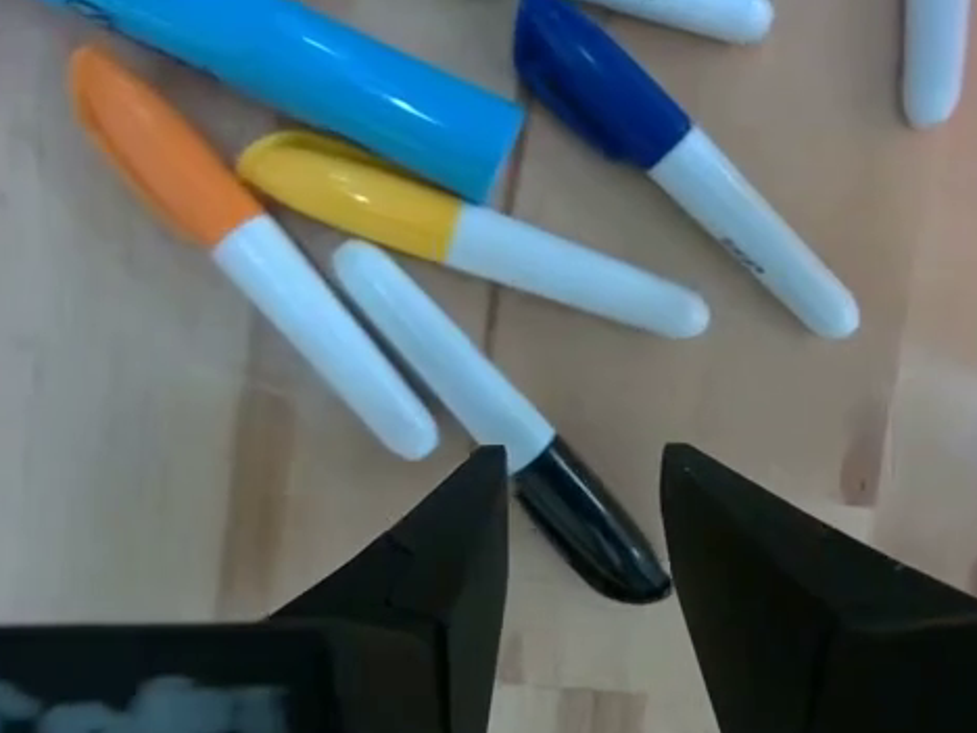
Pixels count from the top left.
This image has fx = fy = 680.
Query: From the hand camera, give the orange-capped marker near x=168, y=161's vertical offset from the gripper centerline. I need it in metres.
Result: 0.048 meters up
Query: if the hand moves 0.039 meters straight ahead, does it still fall short of the white marker near x=942, y=38
Result: yes
Query: Move the jaws to point at the white marker near x=942, y=38: how far each way in metres?
Result: 0.070 meters right, then 0.070 meters up
Query: How far left or right should I steer the arm to line up with the orange-capped marker near x=168, y=161 in metres?
Result: 0.071 meters left
Query: If the gripper moves 0.02 meters in the direction it points, is it still short of the blue cap near x=585, y=78, or not?
Result: yes
